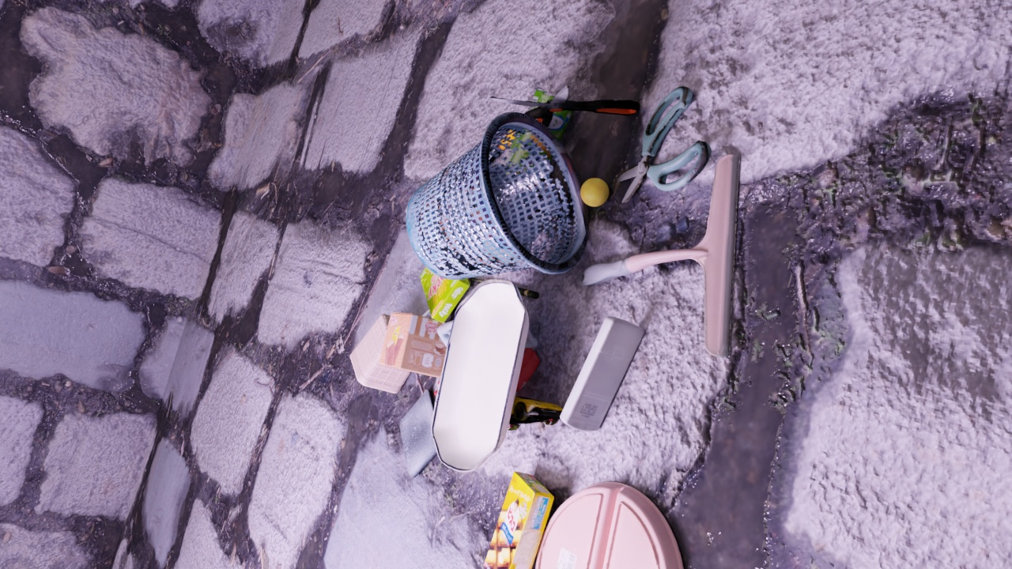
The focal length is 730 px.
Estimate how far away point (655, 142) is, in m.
0.925
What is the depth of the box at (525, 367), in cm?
109.5
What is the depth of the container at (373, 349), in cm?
132.9
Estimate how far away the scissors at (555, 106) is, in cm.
99.5
